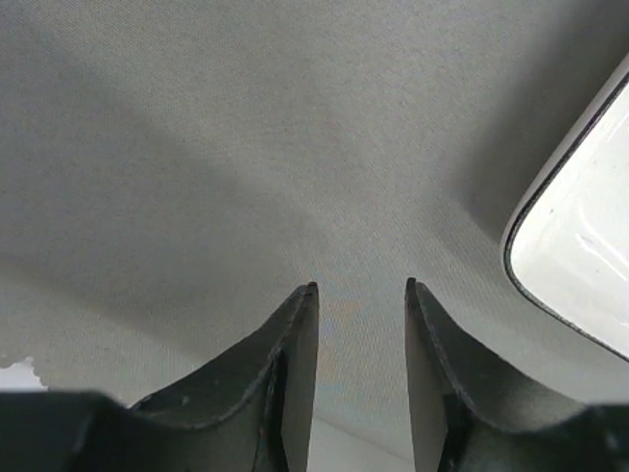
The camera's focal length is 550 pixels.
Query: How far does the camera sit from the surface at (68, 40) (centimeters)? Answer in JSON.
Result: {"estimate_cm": 14.0}
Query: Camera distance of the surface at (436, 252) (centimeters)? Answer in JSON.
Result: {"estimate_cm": 19.3}
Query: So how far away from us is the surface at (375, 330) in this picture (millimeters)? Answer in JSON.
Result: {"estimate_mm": 202}
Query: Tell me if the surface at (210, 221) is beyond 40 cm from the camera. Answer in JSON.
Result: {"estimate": false}
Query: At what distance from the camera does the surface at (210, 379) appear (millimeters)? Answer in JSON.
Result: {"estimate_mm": 86}
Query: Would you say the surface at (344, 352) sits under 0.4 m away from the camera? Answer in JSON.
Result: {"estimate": true}
